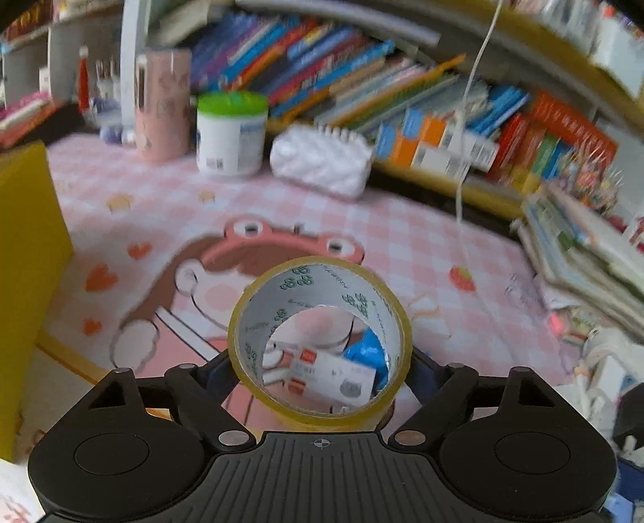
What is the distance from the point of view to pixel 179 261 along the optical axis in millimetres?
243

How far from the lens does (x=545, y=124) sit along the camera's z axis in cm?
36.7

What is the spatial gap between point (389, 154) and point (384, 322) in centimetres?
33.8

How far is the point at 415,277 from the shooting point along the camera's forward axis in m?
0.291

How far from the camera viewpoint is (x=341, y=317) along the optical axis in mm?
237

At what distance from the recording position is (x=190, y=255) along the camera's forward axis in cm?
25.1

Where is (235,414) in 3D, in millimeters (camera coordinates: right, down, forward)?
(-54, 84, 165)

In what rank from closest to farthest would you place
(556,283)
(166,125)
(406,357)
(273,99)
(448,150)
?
(406,357) → (556,283) → (166,125) → (448,150) → (273,99)

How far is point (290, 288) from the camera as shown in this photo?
0.158m

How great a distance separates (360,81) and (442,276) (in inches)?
12.85

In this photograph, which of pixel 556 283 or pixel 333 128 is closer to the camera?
pixel 556 283

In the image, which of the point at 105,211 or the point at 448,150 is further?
the point at 448,150

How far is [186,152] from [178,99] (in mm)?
88

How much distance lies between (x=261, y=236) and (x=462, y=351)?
0.215m

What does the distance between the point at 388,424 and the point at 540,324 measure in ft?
0.781

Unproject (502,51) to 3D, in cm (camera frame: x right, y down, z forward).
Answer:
(32.1, -40.7, 35.0)

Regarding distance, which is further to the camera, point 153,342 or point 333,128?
point 333,128

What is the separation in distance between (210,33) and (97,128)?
32.8 centimetres

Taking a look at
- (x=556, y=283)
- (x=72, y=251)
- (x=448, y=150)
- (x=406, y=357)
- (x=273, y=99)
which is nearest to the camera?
(x=406, y=357)

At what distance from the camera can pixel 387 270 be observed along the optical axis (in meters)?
0.290

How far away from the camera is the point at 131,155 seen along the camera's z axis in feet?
1.216

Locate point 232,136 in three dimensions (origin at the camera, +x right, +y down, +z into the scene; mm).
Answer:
(-107, -164, 312)

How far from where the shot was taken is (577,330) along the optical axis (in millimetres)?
254
